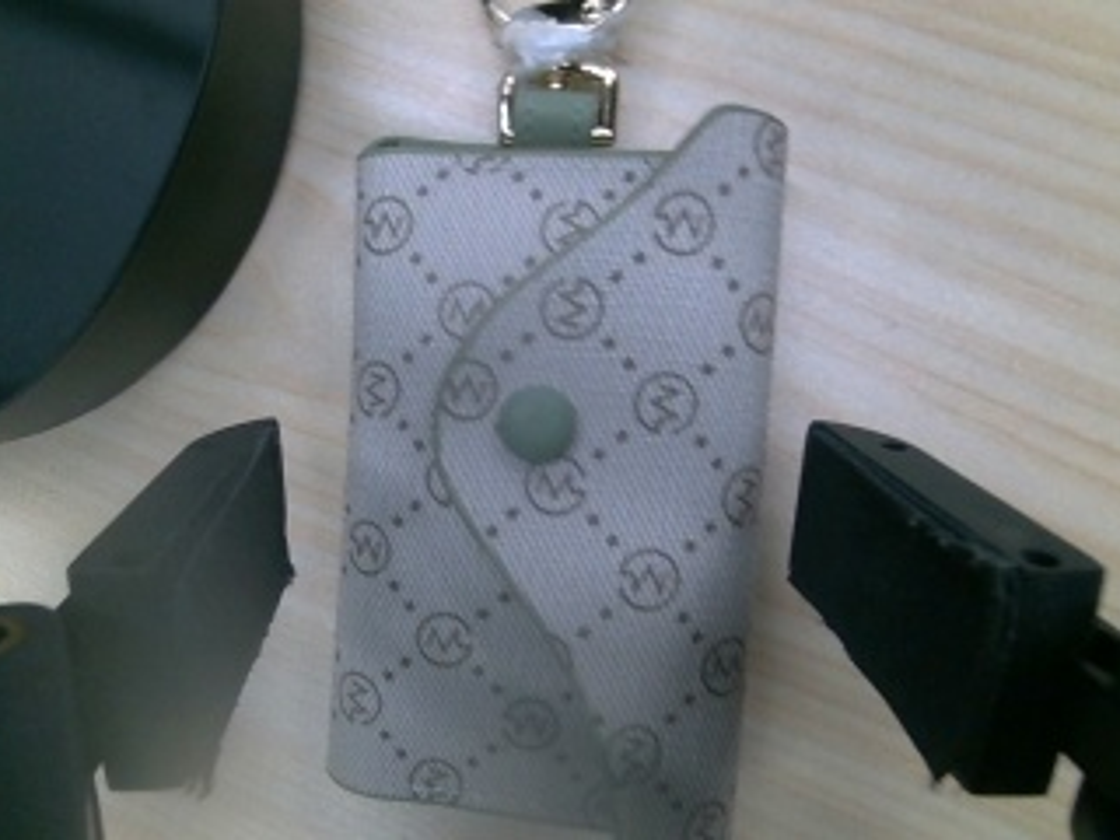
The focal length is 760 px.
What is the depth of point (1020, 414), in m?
0.120
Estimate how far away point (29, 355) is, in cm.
14.0
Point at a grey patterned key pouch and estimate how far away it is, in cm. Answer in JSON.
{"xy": [568, 274], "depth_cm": 10.1}
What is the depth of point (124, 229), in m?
0.136
